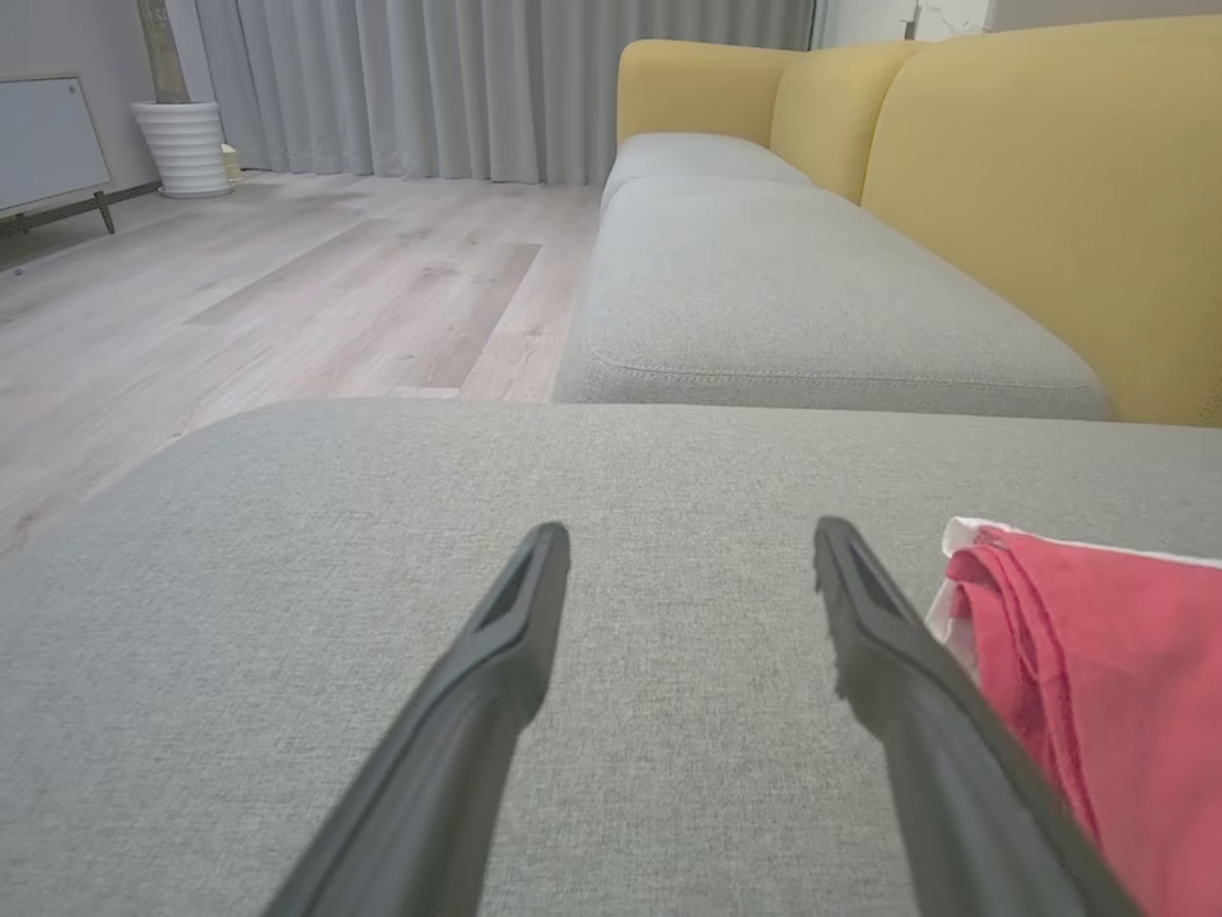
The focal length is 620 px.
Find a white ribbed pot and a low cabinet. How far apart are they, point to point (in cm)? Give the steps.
White ribbed pot: pixel (182, 148), depth ≈ 253.3 cm
Low cabinet: pixel (21, 142), depth ≈ 168.4 cm
Offset across the image ≈ 46.9 cm
Depth offset = 253.3 - 168.4 = 84.9 cm
Total distance = sqrt(offset across the image^2 + depth offset^2) = sqrt(46.9^2 + 84.9^2) = 97.0 cm
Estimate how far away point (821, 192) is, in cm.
135.8
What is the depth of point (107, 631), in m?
0.232
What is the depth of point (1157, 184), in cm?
62.3
